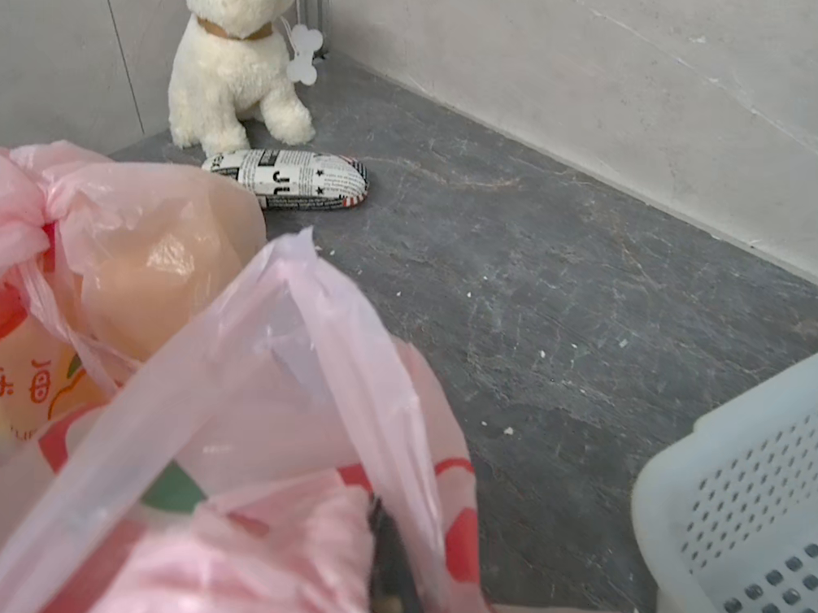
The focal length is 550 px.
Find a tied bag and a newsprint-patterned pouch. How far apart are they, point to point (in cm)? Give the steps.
Tied bag: pixel (0, 286), depth ≈ 27.7 cm
Newsprint-patterned pouch: pixel (293, 176), depth ≈ 50.0 cm
Difference in the image plane ≈ 13.7 cm
Depth difference = 50.0 - 27.7 = 22.3 cm
Straight-line distance = sqrt(difference in the image plane^2 + depth difference^2) = sqrt(13.7^2 + 22.3^2) = 26.2 cm
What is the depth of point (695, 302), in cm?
44.0
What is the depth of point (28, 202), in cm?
29.4
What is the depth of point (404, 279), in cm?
45.6
